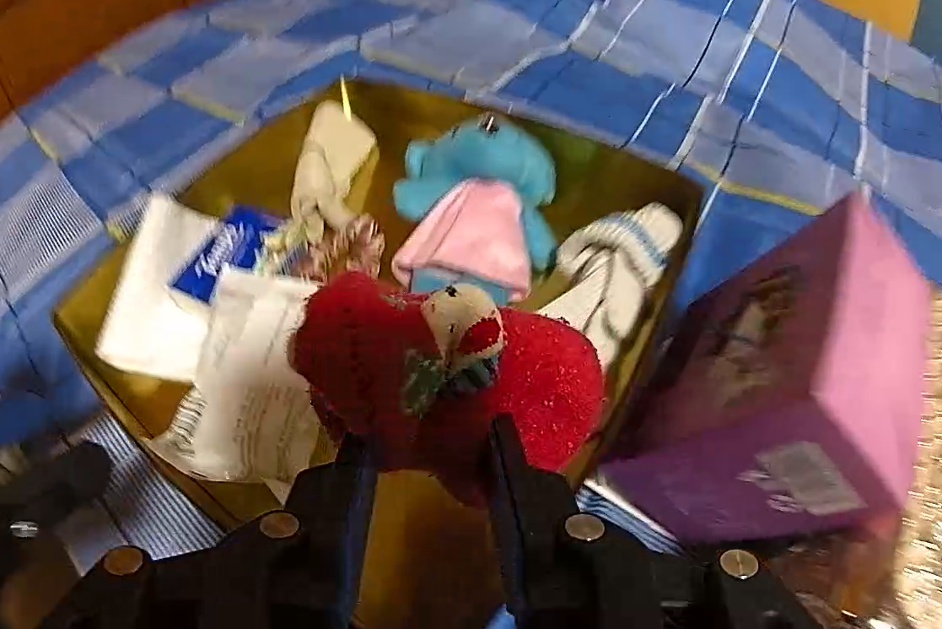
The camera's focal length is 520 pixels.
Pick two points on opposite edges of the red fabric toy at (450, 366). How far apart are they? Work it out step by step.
Actual span ~ 4.5 cm
Endpoints: (410, 468), (482, 289)
Span in the image = sqrt((482 - 410)**2 + (468 - 289)**2) = 193 px
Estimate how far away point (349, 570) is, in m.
0.074
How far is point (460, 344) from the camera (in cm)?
11.5
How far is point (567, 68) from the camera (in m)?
0.450
